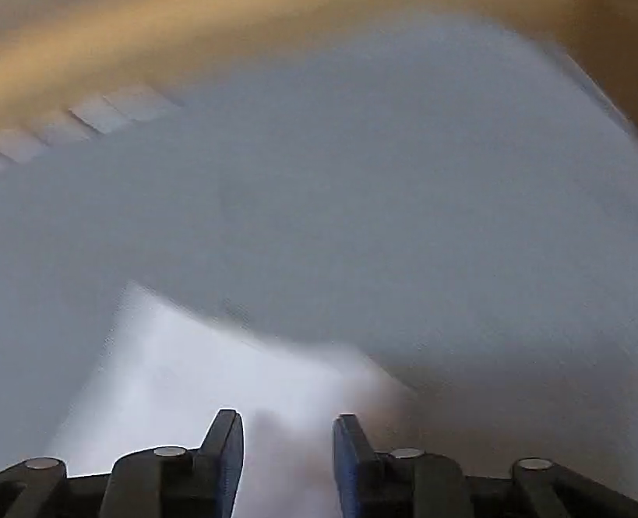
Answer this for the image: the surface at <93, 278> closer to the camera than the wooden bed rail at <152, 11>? yes
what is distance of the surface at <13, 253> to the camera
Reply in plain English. 291 mm or so.
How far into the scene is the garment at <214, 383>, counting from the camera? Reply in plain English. Close to 205 mm.
